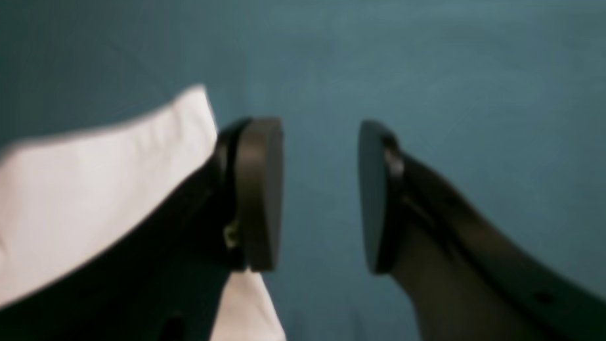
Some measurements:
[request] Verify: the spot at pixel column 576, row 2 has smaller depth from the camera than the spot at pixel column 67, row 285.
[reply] nope
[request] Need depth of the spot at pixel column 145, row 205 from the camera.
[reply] 228 millimeters
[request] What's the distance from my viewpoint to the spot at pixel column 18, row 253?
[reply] 241 millimeters
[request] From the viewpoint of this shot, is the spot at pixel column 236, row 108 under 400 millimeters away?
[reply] yep
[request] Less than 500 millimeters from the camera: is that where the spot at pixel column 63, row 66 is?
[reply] yep
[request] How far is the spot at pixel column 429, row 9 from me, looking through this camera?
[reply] 221 millimeters
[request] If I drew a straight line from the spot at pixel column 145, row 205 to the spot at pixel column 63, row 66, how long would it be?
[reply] 141 millimeters
